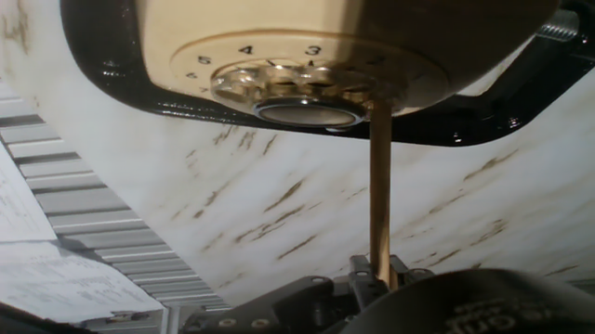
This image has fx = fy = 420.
<question>From the camera, how far is pixel 22,46? A rough figure will do. Spell it out.</question>
<answer>Twenty-four centimetres.</answer>
<question>More than 32 centimetres between the camera and pixel 12,210?</question>
<answer>Yes.</answer>
<question>How far does the camera sit from pixel 344,160? A rough figure will do. Spell it out.</question>
<answer>Thirty-six centimetres.</answer>
<question>If I'm looking through this camera, how far away is pixel 63,318? A rough figure will do. Spell it out.</question>
<answer>Seventy-five centimetres.</answer>
<question>Pixel 6,226 and pixel 344,160: distance? A rough figure will do. Spell it out.</question>
<answer>Thirty-five centimetres.</answer>
<question>Find the distance between pixel 180,318 and the camera. A rough figure will do. Spell it out.</question>
<answer>Seventy-three centimetres.</answer>
